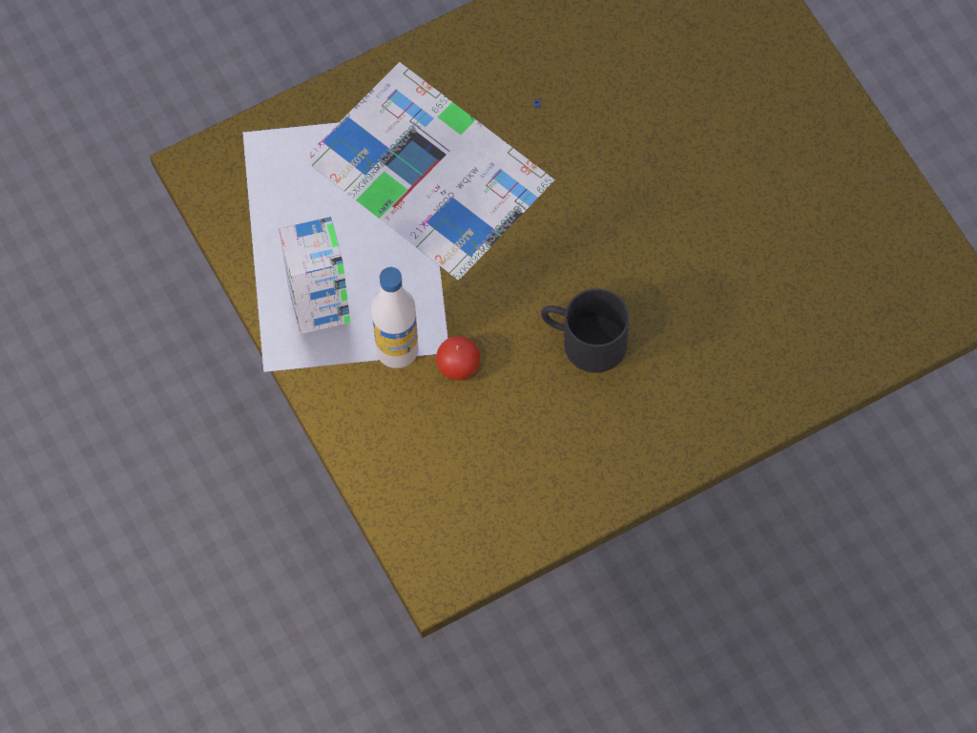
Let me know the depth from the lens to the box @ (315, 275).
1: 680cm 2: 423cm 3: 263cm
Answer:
2
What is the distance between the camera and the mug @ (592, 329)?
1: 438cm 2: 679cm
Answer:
1
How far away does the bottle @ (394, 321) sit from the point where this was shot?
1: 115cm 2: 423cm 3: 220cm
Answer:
2
